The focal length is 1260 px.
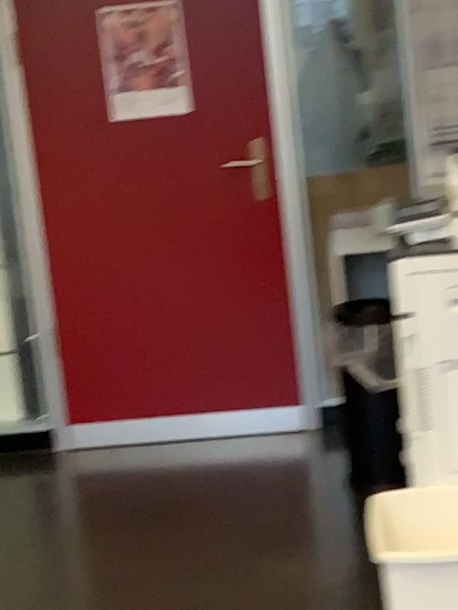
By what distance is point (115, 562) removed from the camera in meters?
3.82

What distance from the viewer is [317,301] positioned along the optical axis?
15.8 feet

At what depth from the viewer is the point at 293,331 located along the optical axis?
4810 mm

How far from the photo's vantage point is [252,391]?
16.1 ft

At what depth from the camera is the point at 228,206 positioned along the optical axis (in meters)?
4.73

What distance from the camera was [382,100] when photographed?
4709 mm

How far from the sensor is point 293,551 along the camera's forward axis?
3.75 meters

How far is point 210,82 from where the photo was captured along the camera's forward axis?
4.64 metres
